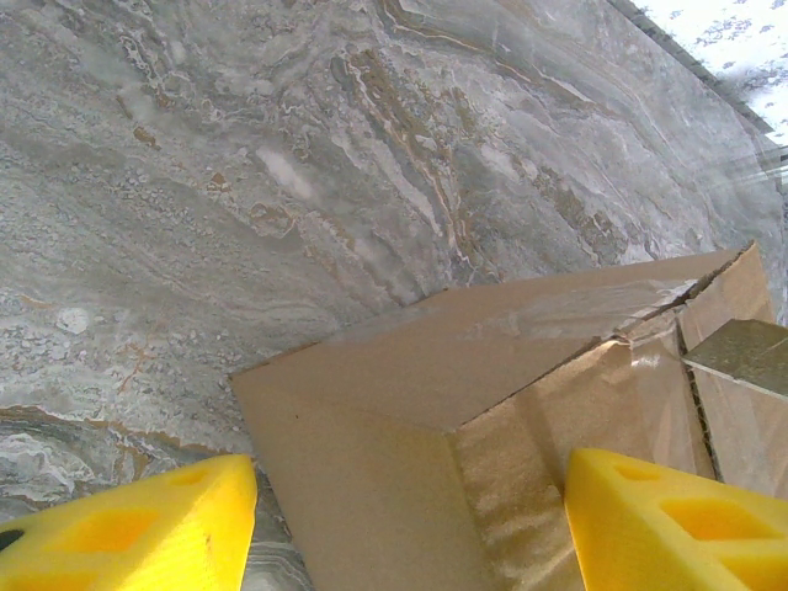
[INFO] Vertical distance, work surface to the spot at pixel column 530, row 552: 6.4 inches
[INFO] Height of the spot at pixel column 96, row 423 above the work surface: 0.0 inches
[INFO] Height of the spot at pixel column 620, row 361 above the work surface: 6.4 inches
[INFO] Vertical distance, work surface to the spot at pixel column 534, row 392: 6.3 inches
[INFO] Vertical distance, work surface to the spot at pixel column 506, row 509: 6.3 inches
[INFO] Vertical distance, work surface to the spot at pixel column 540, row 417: 6.3 inches
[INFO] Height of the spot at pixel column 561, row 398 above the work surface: 6.4 inches
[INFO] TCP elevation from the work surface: 5.8 inches
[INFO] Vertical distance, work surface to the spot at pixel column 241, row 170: 0.0 inches
